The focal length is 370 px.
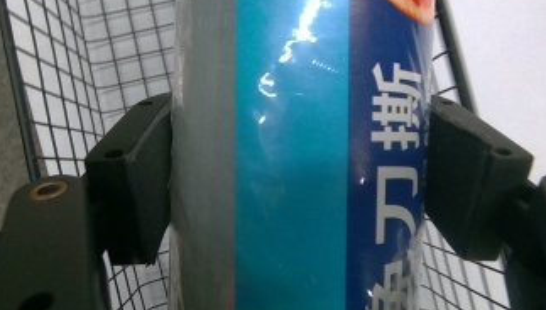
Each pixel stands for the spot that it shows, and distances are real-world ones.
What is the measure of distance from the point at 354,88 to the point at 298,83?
0.037ft

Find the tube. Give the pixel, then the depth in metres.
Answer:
(298, 170), 0.071 metres

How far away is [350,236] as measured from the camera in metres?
0.073

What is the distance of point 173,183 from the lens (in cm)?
9.1

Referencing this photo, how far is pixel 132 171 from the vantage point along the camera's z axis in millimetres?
75

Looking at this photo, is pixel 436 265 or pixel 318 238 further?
pixel 436 265

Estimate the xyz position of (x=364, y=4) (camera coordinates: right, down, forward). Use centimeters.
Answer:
(1.8, -3.0, 7.2)

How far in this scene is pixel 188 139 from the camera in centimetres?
8.2

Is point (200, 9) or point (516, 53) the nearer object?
point (200, 9)

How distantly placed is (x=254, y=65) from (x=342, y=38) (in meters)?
0.018

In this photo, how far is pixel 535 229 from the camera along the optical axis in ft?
0.233

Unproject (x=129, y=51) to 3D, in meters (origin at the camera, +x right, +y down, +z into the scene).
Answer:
(-0.119, -0.086, 0.304)

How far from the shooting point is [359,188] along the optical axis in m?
0.073

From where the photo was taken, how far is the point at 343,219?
0.237 feet

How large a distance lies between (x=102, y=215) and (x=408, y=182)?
0.216ft

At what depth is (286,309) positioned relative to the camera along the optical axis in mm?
72

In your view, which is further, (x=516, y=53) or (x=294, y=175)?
(x=516, y=53)

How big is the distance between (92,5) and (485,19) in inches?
13.25
